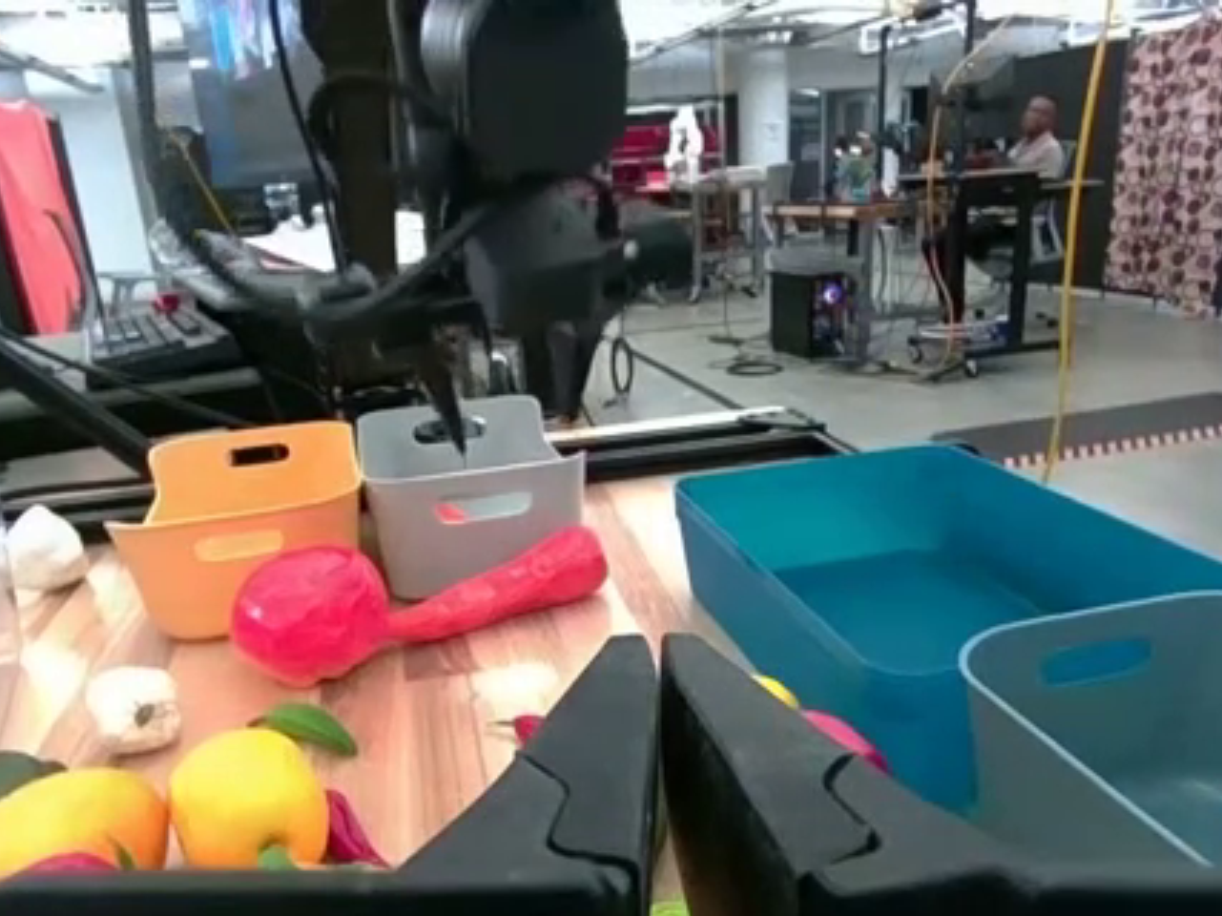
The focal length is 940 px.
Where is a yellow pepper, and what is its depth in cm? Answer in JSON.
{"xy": [258, 797], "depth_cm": 32.6}
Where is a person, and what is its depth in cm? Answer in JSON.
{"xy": [1037, 141], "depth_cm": 465.1}
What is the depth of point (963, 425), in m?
3.955
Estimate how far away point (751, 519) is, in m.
0.577
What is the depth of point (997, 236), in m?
4.742
